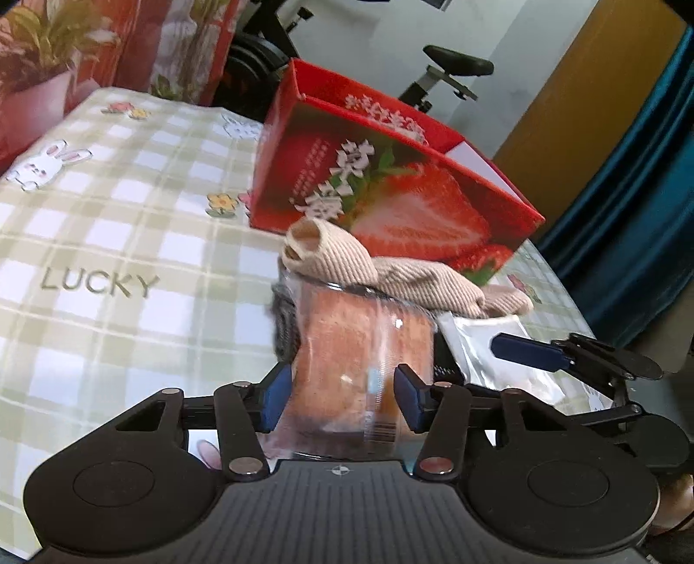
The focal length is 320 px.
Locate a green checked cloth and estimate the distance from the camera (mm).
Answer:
(109,243), 204 mm

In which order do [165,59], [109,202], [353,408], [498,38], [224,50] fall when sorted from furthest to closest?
[498,38] → [224,50] → [165,59] → [109,202] → [353,408]

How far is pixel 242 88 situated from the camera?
0.928m

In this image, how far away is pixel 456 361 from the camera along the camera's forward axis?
230mm

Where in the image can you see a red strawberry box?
(390, 181)

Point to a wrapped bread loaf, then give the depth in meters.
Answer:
(364, 352), 0.164 meters

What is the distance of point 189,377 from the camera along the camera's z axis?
6.94 inches

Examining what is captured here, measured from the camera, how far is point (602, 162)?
27.71 inches

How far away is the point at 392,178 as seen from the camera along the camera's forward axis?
266mm

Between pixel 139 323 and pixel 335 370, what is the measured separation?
0.132 metres

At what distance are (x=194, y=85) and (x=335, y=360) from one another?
3.016 ft

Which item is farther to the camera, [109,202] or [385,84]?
[385,84]

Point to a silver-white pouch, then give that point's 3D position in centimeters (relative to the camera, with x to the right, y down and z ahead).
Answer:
(479,357), at (11.0, 5.2, 24.0)

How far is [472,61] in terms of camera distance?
0.786 meters

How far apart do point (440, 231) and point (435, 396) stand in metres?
0.248

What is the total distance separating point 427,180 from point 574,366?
0.198 meters

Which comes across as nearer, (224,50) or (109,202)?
(109,202)

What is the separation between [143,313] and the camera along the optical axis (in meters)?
0.186

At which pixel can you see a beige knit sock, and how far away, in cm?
[381, 273], 26.6 cm

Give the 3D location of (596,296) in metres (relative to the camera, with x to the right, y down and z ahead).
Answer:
(0.748, 0.012, 0.738)

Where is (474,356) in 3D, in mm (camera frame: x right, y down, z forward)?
(106, 51, 240)

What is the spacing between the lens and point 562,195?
815mm
